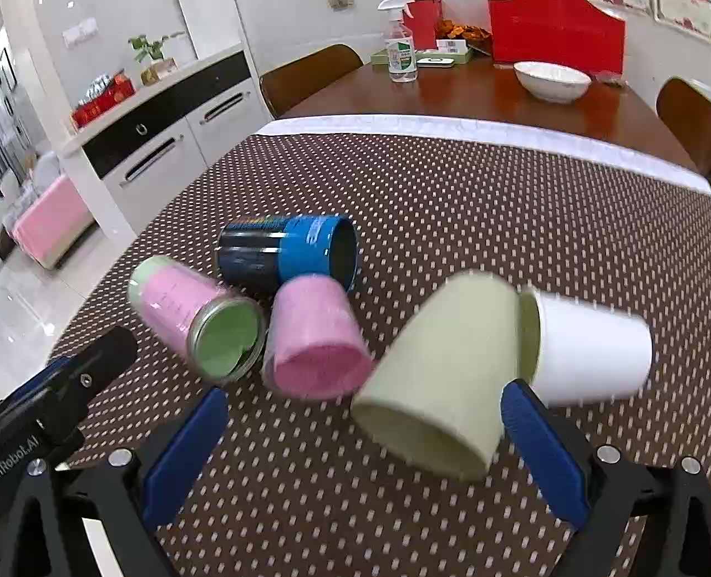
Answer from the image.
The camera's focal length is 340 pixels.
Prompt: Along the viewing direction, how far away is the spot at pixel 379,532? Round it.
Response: It's 16 centimeters away.

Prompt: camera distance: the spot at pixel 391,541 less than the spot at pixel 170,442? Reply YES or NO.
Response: NO.

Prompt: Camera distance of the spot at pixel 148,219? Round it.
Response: 109 centimeters, roughly.

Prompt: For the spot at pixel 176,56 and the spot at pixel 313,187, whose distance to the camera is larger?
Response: The spot at pixel 176,56 is more distant.

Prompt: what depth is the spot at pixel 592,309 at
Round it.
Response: I'd estimate 17 centimeters.

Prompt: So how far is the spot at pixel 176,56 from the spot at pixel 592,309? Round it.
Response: Roughly 188 centimeters in a straight line.

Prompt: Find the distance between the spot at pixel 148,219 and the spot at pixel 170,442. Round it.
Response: roughly 128 centimeters

